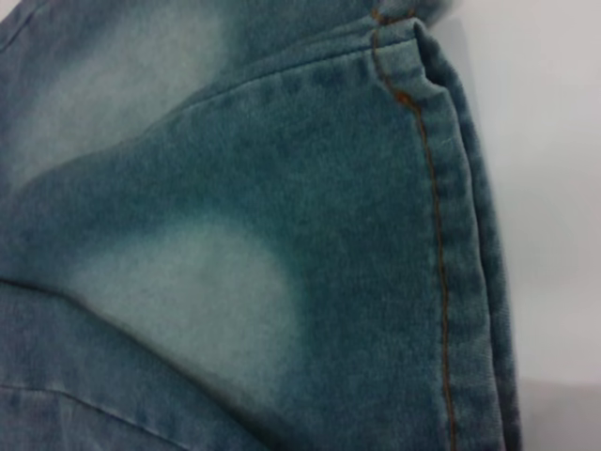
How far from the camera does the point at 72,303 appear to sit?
297mm

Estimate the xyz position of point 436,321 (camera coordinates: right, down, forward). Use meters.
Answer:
(0.044, 0.032, 0.194)

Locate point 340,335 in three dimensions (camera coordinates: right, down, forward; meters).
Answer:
(0.012, 0.041, 0.212)

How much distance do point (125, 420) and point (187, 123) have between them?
0.138 m

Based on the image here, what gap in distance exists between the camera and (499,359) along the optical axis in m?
0.185

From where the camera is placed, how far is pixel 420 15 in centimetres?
21.2

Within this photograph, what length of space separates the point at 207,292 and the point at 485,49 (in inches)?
5.82

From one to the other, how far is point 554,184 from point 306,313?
100 millimetres

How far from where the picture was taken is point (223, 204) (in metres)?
0.247

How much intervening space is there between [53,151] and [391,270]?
22.8 cm

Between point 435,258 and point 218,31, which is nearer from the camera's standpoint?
point 435,258

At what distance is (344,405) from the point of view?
20.6 centimetres

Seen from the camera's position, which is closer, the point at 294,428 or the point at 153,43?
the point at 294,428

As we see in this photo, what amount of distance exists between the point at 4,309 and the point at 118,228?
0.095m

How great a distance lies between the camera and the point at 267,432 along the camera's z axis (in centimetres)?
22.3

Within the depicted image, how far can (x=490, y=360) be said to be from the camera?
0.608ft

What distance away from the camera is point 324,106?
21.9cm

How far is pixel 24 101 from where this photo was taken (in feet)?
1.175

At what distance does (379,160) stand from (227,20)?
0.114m

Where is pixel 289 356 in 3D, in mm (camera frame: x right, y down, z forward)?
(-7, 51, 222)
